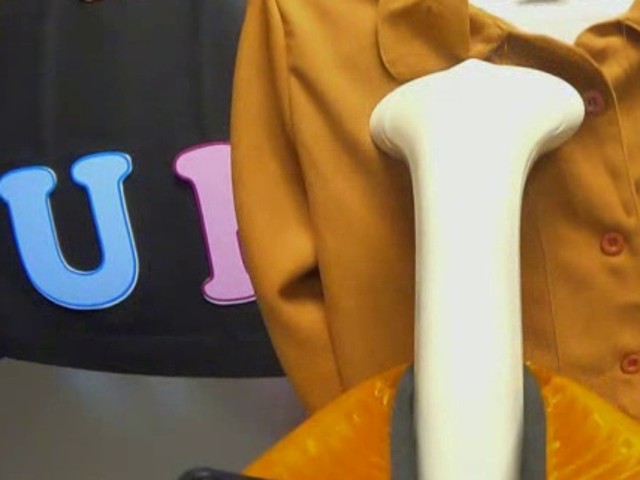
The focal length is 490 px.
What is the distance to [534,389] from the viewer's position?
0.113 meters

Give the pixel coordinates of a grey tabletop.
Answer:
[103, 437]

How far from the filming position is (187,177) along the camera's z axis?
85.2 cm

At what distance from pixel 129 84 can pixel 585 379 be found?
868 mm

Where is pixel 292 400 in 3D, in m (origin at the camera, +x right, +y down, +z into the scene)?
(-0.035, 0.173, 0.445)

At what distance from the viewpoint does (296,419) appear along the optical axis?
408 mm

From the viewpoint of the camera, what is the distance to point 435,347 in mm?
120

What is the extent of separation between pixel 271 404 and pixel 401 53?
1.190 feet

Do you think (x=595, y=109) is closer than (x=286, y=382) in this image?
Yes

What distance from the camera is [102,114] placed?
833mm

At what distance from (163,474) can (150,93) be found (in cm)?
72.0

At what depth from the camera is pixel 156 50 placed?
0.809 meters

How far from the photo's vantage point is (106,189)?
85.8cm

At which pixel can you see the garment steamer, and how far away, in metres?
(470, 302), 0.120 metres

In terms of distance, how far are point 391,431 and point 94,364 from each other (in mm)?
1009

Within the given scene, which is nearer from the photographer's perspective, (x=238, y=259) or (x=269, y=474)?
(x=269, y=474)

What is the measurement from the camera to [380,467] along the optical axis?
95 mm

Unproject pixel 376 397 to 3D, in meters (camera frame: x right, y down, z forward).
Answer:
(0.012, 0.048, 0.125)

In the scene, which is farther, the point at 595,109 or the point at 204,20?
the point at 204,20
